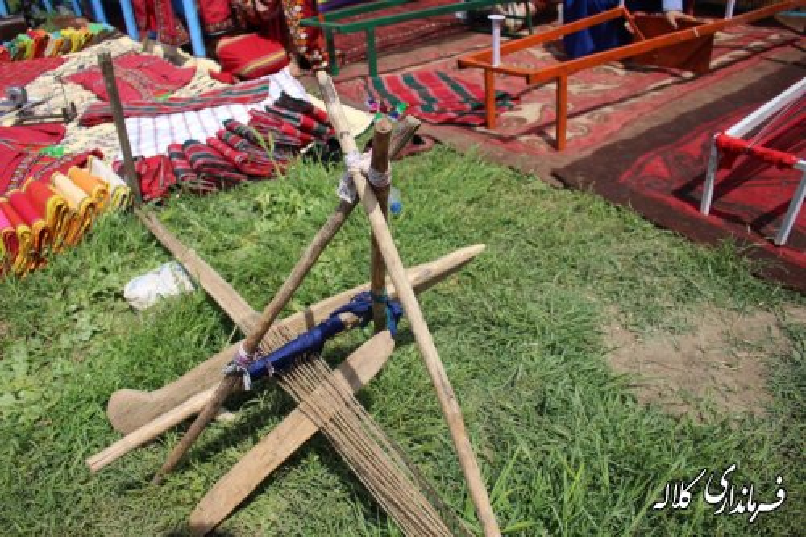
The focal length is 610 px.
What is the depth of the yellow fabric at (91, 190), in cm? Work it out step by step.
Endpoints: (70, 168), (107, 204)
Physical size: about 30.7 cm
Size in pixels = sqrt((107 - 70)^2 + (204 - 168)^2) = 52 px
Distance = focal length * physical size / size in pixels = 610 * 30.7 / 52 = 360.1 cm
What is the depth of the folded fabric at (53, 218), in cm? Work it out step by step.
Endpoints: (35, 180), (67, 244)
Physical size: about 40.0 cm
Size in pixels = sqrt((67 - 35)^2 + (244 - 180)^2) = 72 px
Distance = focal length * physical size / size in pixels = 610 * 40.0 / 72 = 338.9 cm
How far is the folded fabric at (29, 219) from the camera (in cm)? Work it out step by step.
Endpoints: (16, 190), (47, 253)
Physical size: about 38.6 cm
Size in pixels = sqrt((47 - 16)^2 + (253 - 190)^2) = 70 px
Distance = focal length * physical size / size in pixels = 610 * 38.6 / 70 = 336.4 cm
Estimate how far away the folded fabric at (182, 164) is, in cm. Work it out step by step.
Endpoints: (172, 144), (188, 182)
Physical size: about 27.2 cm
Size in pixels = sqrt((188 - 172)^2 + (182 - 144)^2) = 41 px
Distance = focal length * physical size / size in pixels = 610 * 27.2 / 41 = 404.7 cm
